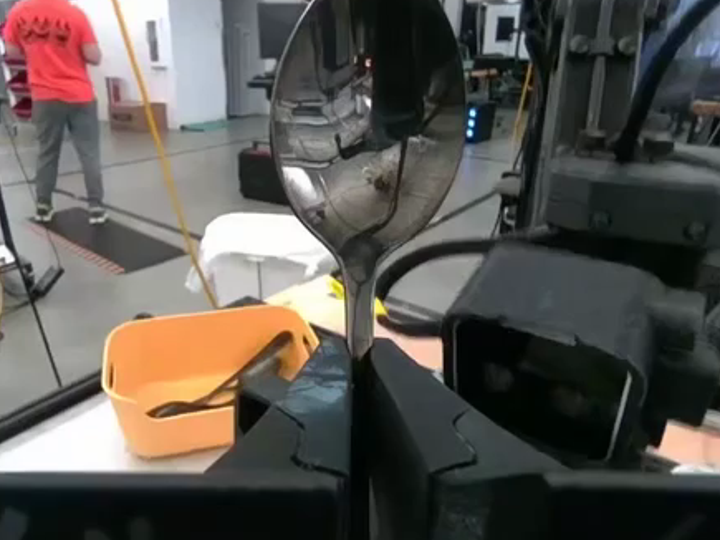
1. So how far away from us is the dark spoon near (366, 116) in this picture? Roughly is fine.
Around 102 millimeters.
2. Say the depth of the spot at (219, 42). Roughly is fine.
Around 5641 millimeters.
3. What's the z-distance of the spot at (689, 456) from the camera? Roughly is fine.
Around 506 millimeters.
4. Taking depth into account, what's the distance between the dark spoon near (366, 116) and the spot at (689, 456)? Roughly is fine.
Around 534 millimeters.
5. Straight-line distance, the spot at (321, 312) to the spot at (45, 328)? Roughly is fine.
Around 2091 millimeters.
